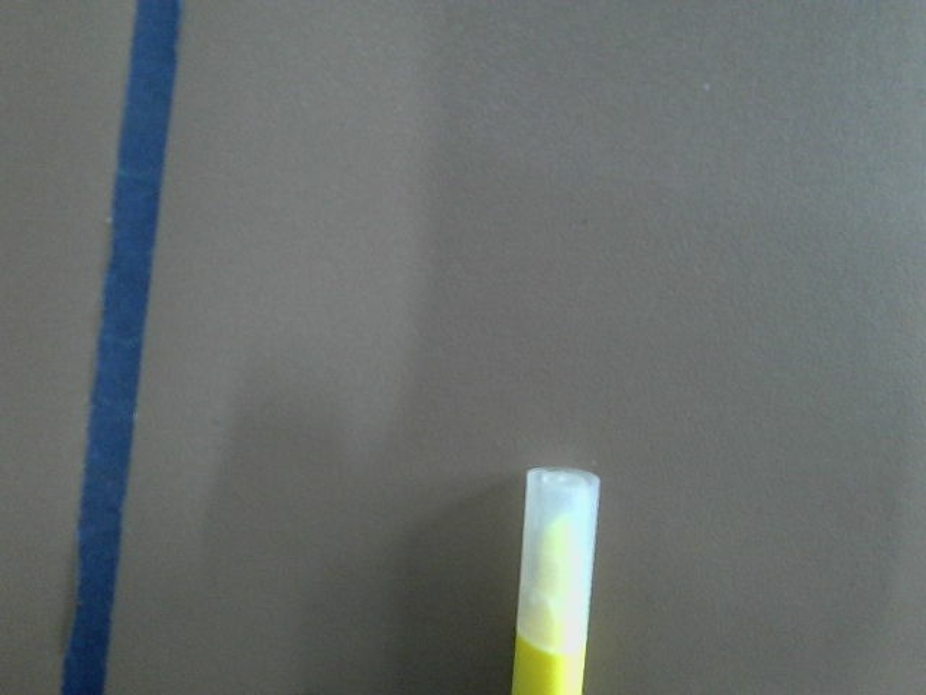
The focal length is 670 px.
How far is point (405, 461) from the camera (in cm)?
15.2
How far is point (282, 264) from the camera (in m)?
0.147
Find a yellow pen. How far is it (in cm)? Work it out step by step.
Location: (560, 500)
Edges: (519, 579), (590, 584)
Apparent span = sqrt((590 - 519)**2 + (584 - 579)**2) = 71 px
True span ~ 1.5 cm
Depth = focal length * true span / apparent span = 670 * 1.5 / 71 = 14.2 cm
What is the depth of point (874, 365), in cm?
15.0
